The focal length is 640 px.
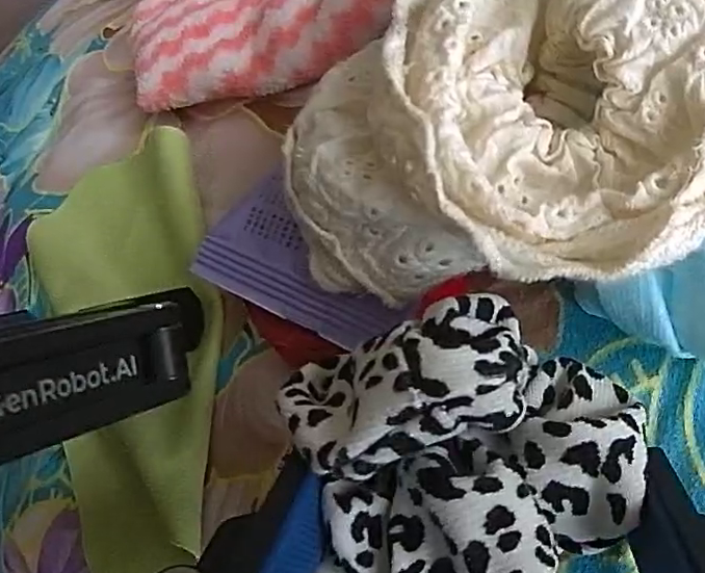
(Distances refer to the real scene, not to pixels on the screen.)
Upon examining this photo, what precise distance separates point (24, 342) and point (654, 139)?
0.108 meters

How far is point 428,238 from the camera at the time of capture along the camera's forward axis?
0.384 ft

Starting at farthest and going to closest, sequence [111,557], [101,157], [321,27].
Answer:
1. [101,157]
2. [321,27]
3. [111,557]

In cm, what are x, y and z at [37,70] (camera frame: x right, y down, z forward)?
(-20.1, -13.1, 34.9)

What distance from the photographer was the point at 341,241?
0.130m

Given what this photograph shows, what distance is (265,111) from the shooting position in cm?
22.6

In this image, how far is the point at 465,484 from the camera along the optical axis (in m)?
0.093

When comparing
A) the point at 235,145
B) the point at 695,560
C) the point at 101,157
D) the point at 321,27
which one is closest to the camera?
the point at 695,560

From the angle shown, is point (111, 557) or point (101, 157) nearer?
point (111, 557)

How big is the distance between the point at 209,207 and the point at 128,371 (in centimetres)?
10.3

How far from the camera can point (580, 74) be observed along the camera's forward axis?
4.08 inches

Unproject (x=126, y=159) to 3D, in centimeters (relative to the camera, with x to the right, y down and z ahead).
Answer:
(-9.5, -5.1, 25.0)

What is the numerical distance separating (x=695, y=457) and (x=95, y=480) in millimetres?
156

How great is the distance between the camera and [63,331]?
108mm

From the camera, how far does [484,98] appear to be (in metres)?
0.107

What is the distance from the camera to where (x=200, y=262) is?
6.39 inches

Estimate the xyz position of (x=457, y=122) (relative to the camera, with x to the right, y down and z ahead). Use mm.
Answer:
(17, -28, 104)

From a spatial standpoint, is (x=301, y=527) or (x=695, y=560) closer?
(x=695, y=560)

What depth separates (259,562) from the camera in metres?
0.082

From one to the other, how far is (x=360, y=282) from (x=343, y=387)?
0.028 metres

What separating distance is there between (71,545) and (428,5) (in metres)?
0.167

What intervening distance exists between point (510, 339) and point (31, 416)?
81 mm

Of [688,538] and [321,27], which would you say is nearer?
[688,538]
